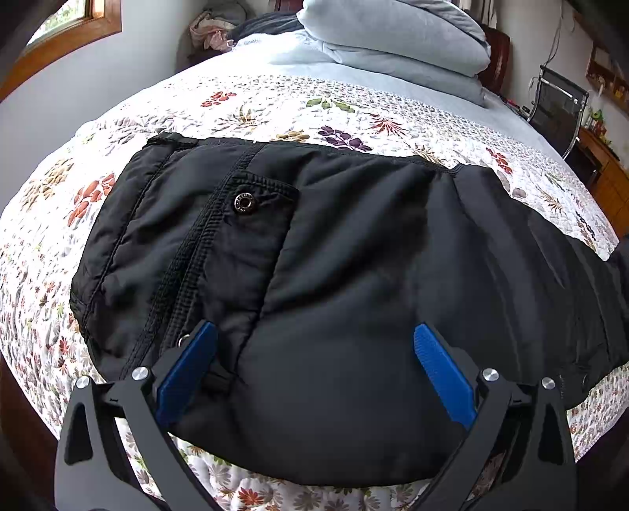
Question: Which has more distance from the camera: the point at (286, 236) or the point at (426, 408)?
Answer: point at (286, 236)

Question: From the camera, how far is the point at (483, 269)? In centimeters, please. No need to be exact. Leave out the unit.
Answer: 13

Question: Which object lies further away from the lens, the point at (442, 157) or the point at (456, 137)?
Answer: point at (456, 137)

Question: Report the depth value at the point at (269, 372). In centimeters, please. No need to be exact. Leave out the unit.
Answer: 10

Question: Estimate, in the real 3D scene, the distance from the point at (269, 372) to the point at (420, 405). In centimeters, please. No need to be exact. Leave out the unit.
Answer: 7

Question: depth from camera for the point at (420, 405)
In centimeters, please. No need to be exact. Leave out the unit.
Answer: 9

